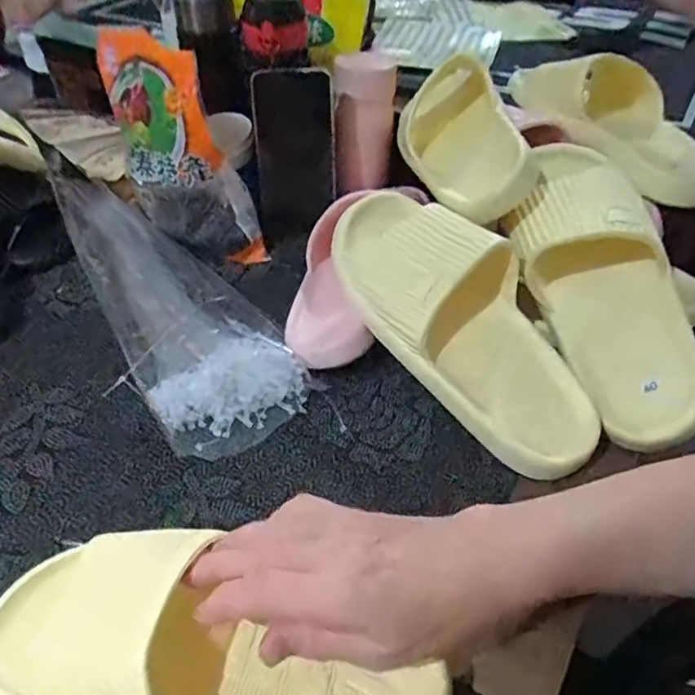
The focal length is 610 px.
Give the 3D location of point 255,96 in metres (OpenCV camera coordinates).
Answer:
(-0.089, -0.244, 0.591)

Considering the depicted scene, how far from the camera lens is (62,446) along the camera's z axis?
45.3 cm

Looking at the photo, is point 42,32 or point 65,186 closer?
point 65,186

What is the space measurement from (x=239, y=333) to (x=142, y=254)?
0.531ft

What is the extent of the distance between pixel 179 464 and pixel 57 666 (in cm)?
14.5

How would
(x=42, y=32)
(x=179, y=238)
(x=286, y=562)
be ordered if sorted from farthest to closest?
(x=42, y=32) → (x=179, y=238) → (x=286, y=562)

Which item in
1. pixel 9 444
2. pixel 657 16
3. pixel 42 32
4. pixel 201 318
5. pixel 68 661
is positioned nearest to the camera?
pixel 68 661

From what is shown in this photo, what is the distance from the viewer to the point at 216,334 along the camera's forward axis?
1.689 feet

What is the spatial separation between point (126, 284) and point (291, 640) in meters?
0.390

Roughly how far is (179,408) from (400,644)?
0.252m

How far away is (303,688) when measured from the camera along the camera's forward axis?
1.021 ft

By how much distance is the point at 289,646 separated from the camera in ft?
0.931

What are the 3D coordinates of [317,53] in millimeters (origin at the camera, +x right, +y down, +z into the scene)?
(-32, -319, 660)

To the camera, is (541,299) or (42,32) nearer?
(541,299)

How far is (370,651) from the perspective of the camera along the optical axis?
278mm

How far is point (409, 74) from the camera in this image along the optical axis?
2.350ft

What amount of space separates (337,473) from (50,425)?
0.741ft

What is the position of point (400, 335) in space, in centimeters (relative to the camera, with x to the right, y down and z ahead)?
(3.9, -0.9, 45.4)

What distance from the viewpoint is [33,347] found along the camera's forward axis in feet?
1.739

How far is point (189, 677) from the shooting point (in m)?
0.297

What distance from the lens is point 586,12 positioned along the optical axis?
0.893 meters

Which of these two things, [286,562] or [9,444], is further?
[9,444]

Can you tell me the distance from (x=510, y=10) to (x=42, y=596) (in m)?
0.957
